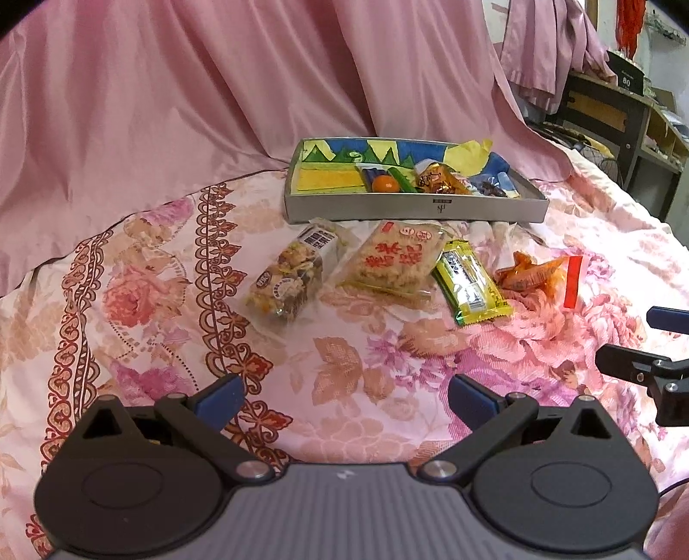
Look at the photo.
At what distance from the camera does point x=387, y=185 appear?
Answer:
374 mm
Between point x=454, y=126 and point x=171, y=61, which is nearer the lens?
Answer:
point x=171, y=61
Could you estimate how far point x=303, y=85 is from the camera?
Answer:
478 mm
